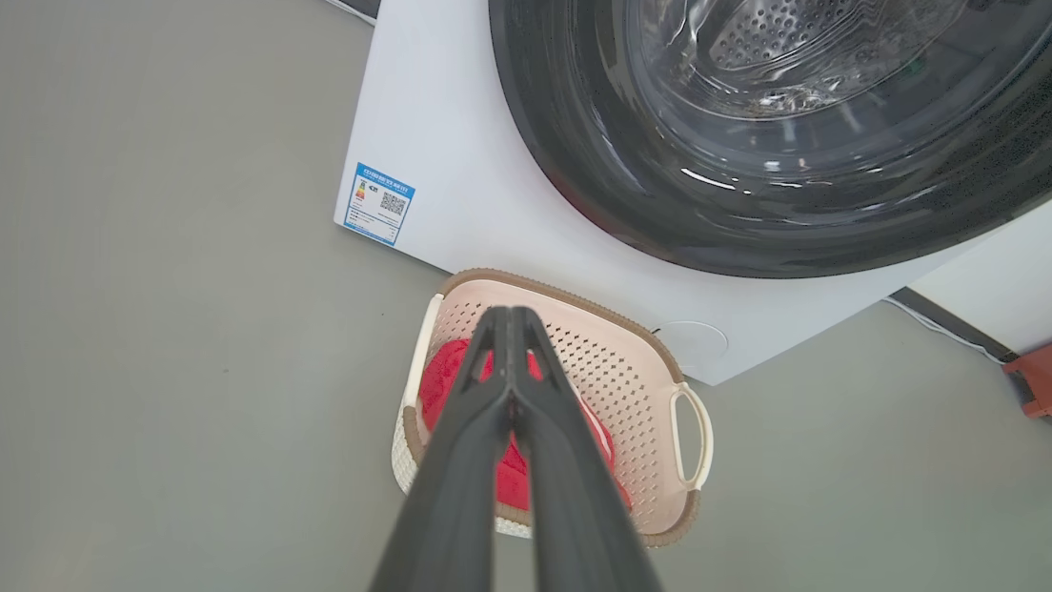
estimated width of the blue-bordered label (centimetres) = 7.1
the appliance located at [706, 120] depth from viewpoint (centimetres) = 42.1
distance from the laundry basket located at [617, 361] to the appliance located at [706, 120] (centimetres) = 28.7
